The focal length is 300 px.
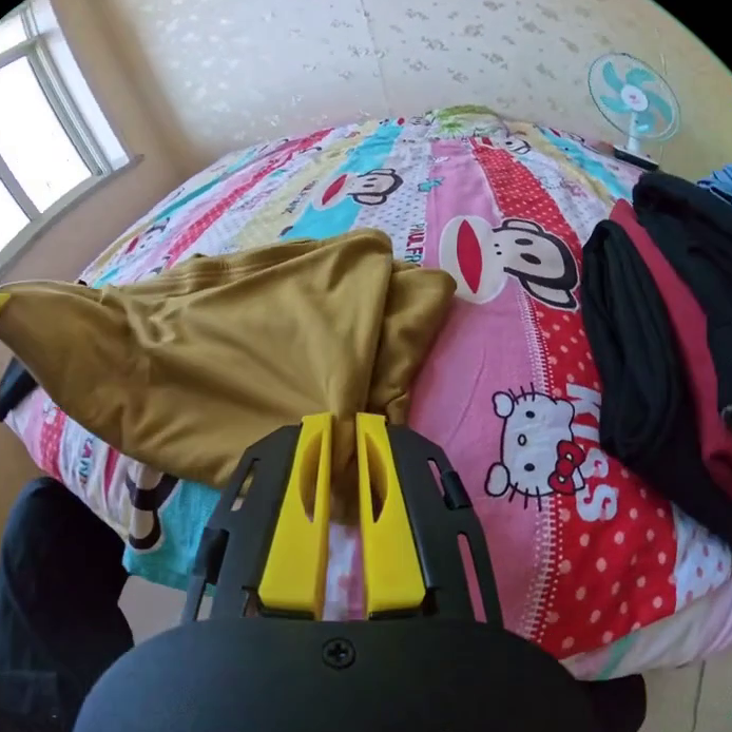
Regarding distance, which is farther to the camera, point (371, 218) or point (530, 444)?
point (371, 218)

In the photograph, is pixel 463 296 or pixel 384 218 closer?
pixel 463 296

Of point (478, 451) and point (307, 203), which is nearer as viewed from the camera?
point (478, 451)

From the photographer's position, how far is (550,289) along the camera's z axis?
293 mm

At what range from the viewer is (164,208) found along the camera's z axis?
96.6cm

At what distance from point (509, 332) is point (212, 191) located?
1.09 metres

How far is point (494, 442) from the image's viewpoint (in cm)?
18.8

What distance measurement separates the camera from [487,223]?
0.40m

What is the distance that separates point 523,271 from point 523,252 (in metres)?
0.05

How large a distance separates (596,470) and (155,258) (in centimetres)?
86.9

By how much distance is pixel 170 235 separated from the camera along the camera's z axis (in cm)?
68.5

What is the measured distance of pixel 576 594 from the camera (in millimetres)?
115

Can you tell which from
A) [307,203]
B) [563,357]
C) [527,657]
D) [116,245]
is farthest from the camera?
[116,245]

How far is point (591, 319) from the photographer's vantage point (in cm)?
25.2

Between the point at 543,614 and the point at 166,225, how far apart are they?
1161 mm

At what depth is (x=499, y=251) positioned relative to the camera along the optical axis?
13.65 inches

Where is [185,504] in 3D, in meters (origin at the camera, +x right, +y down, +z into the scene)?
(-0.152, 0.111, 0.200)

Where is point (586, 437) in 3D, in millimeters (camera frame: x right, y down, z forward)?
(164, 44, 181)

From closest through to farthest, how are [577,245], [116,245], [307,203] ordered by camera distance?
[577,245], [307,203], [116,245]

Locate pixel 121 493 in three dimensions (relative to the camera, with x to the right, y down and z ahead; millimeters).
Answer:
(-249, 118, 217)

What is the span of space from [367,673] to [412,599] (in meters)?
0.02

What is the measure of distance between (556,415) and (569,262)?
0.24m

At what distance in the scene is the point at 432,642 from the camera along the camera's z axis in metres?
0.04
